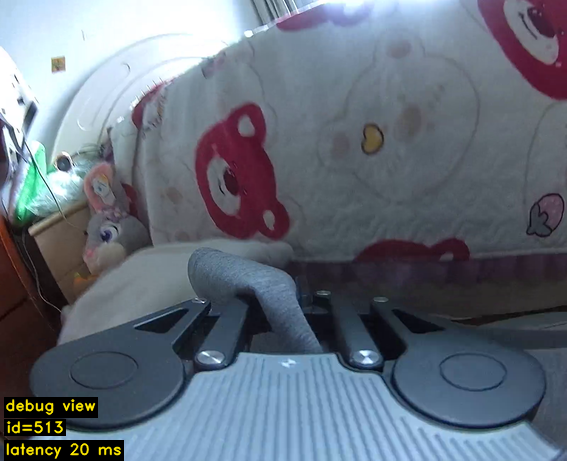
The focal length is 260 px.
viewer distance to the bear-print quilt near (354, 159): 395 millimetres
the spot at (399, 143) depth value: 351 millimetres
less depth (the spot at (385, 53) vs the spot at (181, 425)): The spot at (181, 425)
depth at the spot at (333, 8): 328 millimetres
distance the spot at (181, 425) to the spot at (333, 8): 521 millimetres
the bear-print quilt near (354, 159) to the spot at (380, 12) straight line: 264 millimetres
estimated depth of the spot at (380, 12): 296 millimetres
